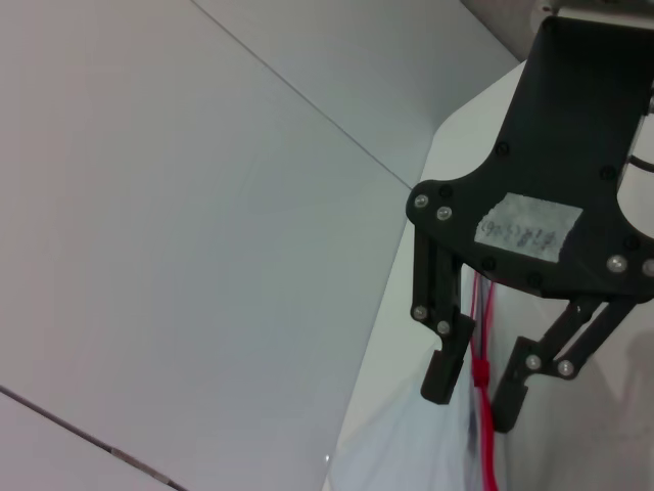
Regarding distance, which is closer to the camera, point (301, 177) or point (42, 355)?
point (42, 355)

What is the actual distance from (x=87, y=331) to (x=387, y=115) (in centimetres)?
45.5

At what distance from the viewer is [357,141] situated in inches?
28.07

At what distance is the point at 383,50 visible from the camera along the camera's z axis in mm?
793

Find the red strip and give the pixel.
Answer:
(487, 450)

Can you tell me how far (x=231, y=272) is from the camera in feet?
1.781

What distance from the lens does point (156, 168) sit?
20.84 inches

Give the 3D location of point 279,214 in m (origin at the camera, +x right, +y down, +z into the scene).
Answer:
(-0.039, -0.033, 0.601)

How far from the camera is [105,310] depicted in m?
0.461

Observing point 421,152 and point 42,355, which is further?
point 421,152

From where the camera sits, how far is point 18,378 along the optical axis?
0.406 metres

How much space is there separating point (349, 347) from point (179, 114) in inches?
10.66

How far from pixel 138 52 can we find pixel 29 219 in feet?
0.637

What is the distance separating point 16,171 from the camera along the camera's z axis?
453 mm

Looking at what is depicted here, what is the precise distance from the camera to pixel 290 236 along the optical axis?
1.970 ft

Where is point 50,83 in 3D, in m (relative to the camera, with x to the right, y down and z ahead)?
(-0.212, -0.129, 0.494)

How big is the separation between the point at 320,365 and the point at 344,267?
0.112 metres
